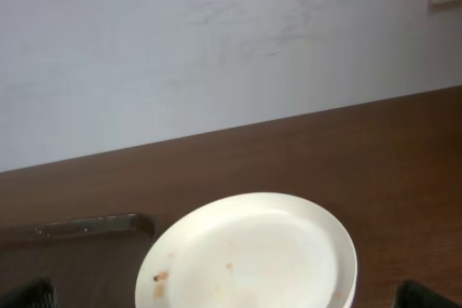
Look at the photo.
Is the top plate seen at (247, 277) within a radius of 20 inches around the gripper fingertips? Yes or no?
yes
